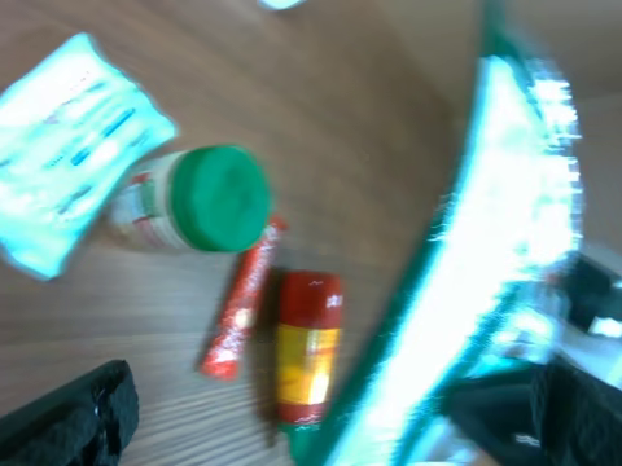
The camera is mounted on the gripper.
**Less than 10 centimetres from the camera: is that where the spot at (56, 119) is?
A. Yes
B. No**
B

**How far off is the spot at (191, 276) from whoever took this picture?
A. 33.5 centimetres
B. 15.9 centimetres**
A

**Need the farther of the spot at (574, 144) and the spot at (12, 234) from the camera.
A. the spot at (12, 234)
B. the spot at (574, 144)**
B

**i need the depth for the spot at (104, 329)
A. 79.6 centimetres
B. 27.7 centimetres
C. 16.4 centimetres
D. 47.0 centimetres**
B

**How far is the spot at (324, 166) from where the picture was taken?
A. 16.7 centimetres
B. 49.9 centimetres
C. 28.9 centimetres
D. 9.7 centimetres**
B

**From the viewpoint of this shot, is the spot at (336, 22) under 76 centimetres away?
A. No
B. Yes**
B

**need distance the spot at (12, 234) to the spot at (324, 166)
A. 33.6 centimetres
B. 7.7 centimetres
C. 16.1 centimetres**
A

